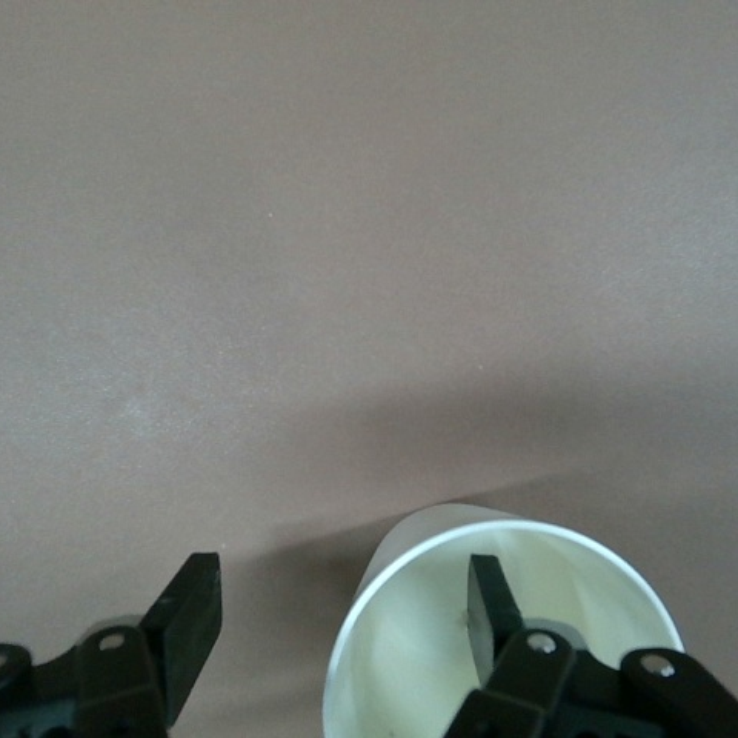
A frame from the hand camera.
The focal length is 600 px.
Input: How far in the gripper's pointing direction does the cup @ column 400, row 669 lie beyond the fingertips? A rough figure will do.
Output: 3 cm
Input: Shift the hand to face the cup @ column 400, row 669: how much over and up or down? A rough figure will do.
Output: 2 cm to the right / 4 cm down
